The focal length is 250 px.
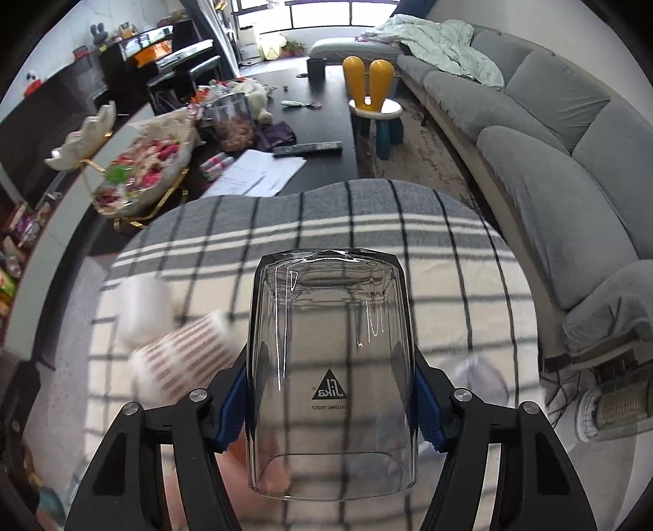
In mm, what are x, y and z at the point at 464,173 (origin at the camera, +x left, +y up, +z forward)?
(-688, 547, 1072)

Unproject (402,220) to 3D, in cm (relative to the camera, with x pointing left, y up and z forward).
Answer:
(-8.8, 7.3, 29.0)

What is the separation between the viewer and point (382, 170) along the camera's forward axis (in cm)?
109.7

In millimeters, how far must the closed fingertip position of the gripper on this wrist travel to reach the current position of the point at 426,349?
131

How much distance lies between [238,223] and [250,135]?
380 mm

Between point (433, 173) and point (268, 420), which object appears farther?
point (433, 173)

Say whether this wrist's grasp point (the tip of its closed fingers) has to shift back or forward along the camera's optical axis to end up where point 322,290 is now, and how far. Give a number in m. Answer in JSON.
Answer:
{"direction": "back", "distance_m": 0.036}

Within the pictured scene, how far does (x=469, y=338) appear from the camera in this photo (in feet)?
0.72

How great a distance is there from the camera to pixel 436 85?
925 millimetres

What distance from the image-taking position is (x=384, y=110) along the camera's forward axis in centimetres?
95.5

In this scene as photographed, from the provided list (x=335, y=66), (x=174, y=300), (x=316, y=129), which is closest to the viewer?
(x=174, y=300)

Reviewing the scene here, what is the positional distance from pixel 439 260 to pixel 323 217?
0.14 metres

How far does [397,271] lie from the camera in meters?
0.10

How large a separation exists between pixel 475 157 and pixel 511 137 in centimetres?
21.3

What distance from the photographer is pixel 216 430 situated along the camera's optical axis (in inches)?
2.39

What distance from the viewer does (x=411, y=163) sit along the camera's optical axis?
1.12 meters

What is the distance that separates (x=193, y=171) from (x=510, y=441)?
26.90 inches

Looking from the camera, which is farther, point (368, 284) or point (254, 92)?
point (254, 92)

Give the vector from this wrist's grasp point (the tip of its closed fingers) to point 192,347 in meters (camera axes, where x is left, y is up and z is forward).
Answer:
(0.109, -0.017, 0.043)

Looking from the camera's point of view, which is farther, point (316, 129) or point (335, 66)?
point (335, 66)

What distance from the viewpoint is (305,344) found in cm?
8.6

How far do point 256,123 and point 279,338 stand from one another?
0.70 m

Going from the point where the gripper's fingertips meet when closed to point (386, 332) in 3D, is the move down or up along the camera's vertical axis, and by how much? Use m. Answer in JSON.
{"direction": "up", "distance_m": 0.017}

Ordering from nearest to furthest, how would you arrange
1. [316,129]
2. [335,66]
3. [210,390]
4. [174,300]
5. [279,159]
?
[210,390] → [174,300] → [279,159] → [316,129] → [335,66]

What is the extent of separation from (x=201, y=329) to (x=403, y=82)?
2.20 m

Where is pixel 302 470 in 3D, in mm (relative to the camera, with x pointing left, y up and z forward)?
(10, -67, 70)

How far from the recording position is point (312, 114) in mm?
635
